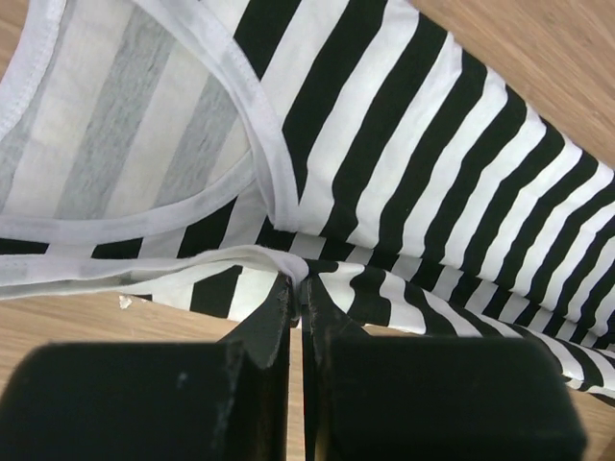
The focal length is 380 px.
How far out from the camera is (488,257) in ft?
0.870

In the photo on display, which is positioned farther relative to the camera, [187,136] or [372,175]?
[372,175]

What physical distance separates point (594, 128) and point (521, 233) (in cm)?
8.9

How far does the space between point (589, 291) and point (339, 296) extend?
0.856ft

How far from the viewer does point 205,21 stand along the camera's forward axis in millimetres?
171

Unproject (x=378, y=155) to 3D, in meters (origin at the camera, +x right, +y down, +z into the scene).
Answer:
(0.040, -0.044, 0.215)

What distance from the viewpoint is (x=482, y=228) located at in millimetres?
256

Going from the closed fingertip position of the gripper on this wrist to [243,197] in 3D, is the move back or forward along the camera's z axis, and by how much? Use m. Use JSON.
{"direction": "forward", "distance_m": 0.053}

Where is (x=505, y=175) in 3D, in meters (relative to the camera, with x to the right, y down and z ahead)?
(0.129, -0.038, 0.246)

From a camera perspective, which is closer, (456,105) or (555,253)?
(456,105)

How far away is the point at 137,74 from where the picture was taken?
16.9 cm

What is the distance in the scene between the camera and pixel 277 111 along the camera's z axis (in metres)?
0.193

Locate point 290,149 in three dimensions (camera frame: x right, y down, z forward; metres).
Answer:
(-0.009, -0.044, 0.200)

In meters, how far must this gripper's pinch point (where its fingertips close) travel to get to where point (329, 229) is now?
0.066

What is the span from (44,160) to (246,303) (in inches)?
4.57

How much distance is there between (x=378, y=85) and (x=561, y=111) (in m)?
0.141

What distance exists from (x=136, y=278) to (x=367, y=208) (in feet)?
0.421

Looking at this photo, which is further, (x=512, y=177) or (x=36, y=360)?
(x=512, y=177)

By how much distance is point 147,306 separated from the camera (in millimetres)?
205

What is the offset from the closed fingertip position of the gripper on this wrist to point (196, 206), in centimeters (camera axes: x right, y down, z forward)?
(-5.5, -3.2, 4.7)

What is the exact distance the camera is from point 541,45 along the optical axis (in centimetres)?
22.9

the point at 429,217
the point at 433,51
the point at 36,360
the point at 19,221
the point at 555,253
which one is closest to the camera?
the point at 36,360

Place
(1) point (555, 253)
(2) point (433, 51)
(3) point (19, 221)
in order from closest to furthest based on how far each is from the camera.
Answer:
(3) point (19, 221) → (2) point (433, 51) → (1) point (555, 253)

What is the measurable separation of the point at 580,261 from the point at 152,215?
1.045 feet

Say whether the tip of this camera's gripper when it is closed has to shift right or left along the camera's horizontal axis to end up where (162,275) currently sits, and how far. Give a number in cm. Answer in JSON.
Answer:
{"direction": "left", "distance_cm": 6.6}

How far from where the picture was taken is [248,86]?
0.185m

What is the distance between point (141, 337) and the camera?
0.689 ft
